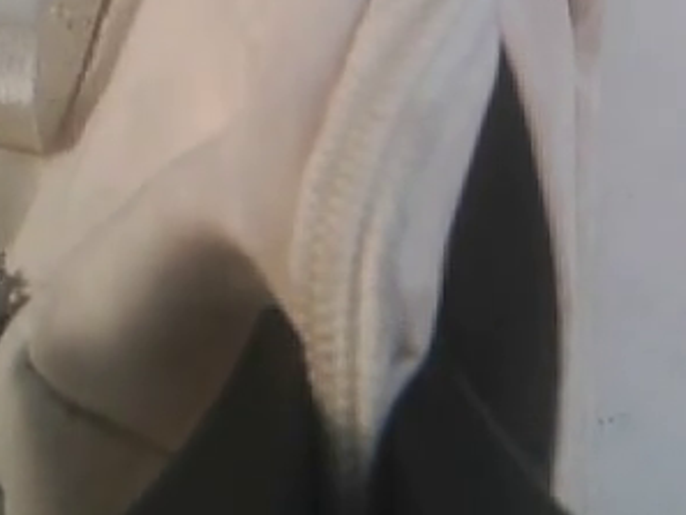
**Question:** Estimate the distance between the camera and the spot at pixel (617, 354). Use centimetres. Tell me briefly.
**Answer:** That's 31.5 cm.

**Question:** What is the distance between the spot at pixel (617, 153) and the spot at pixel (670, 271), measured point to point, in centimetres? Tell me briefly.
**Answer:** I'd say 3.5 cm.

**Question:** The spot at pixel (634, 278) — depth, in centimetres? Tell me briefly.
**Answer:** The depth is 31.5 cm.

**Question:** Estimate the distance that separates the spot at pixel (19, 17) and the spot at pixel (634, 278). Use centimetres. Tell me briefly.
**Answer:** ~18.4 cm

